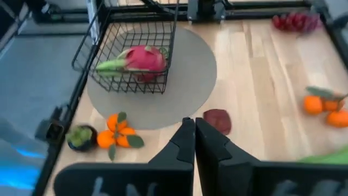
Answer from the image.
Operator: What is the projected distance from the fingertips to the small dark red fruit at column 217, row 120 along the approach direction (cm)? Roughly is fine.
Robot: 22
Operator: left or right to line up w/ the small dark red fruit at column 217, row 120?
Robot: right
